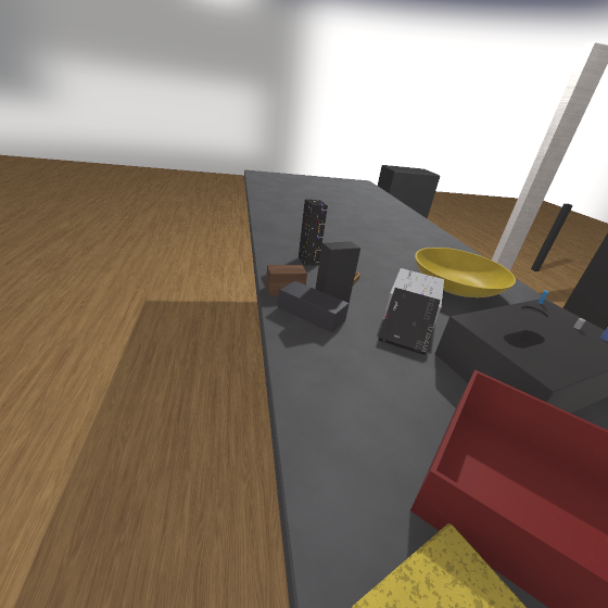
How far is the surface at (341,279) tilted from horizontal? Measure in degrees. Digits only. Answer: 90
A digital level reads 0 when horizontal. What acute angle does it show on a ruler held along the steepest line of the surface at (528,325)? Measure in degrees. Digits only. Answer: 1
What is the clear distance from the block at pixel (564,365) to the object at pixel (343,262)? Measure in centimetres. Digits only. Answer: 15
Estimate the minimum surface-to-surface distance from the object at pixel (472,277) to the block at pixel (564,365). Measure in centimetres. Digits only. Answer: 6
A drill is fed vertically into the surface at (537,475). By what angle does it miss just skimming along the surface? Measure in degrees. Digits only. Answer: 90
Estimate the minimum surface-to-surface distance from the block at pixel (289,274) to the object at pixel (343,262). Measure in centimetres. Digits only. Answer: 2
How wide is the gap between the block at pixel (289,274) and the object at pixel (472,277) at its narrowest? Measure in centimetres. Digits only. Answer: 22
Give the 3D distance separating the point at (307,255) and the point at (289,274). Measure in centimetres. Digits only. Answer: 13
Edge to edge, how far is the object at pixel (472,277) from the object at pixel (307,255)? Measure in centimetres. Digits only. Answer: 18
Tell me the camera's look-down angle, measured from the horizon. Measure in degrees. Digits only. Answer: 31
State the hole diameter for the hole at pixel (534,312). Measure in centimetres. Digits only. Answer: 3
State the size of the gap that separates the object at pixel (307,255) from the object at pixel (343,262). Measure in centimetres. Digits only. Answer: 12
